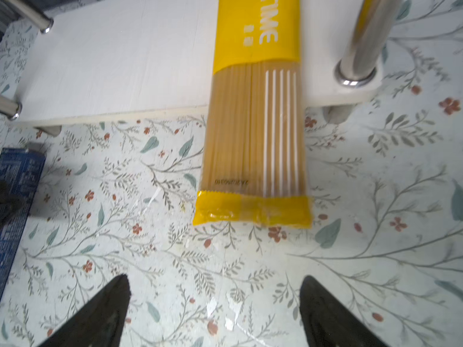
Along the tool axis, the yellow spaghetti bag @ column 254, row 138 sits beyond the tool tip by 4 inches.
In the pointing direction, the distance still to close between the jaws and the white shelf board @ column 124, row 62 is 9 inches.
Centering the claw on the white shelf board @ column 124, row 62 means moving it 5 inches to the left and 4 inches up.
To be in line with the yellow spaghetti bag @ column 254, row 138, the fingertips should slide 1 inch to the right.
